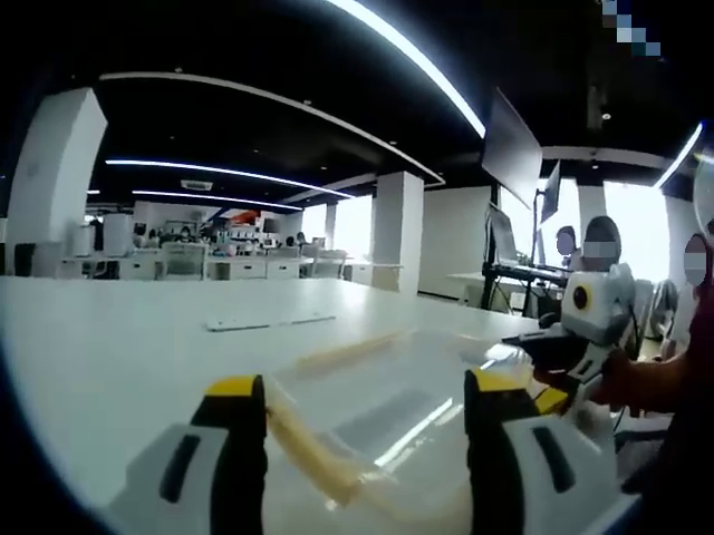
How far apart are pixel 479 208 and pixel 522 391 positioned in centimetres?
519.1

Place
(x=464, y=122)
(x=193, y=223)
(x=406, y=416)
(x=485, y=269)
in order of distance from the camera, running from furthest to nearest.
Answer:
1. (x=193, y=223)
2. (x=464, y=122)
3. (x=485, y=269)
4. (x=406, y=416)

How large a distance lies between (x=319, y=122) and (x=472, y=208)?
138.49 inches

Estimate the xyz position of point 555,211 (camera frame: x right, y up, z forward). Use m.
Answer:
(1.205, 0.344, 1.067)

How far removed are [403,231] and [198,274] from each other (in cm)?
359.1

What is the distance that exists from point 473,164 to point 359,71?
3.001 m

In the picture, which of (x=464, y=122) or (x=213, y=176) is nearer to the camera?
(x=464, y=122)

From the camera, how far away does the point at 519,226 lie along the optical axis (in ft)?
12.248

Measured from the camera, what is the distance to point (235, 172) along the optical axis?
4.484 meters

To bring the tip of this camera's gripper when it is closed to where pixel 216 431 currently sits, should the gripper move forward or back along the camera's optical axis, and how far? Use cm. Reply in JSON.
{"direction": "back", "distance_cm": 7.4}

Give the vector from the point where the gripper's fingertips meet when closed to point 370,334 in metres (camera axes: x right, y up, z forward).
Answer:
(0.021, -0.086, 0.329)

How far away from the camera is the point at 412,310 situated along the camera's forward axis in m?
0.675

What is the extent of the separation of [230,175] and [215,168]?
613mm

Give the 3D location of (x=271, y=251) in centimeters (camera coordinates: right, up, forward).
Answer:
(-156.3, 25.9, 386.9)

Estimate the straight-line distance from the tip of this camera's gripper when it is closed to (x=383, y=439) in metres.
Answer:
0.114

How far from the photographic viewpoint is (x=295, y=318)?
0.510m

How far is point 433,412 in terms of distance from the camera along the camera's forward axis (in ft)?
0.676

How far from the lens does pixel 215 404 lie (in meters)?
0.067

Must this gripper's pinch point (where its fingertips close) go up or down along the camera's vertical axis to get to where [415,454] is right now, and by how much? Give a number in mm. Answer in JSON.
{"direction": "down", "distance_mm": 106}

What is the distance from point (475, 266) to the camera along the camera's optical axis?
175.67 inches

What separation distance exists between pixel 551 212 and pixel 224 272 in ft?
9.487

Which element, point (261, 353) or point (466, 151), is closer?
point (261, 353)

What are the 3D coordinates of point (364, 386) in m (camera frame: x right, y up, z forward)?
(0.003, -0.148, 0.263)

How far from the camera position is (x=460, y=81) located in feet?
6.232

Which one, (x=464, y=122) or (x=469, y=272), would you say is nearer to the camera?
(x=464, y=122)

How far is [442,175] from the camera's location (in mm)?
4827

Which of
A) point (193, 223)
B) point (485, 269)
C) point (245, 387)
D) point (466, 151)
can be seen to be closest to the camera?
point (245, 387)
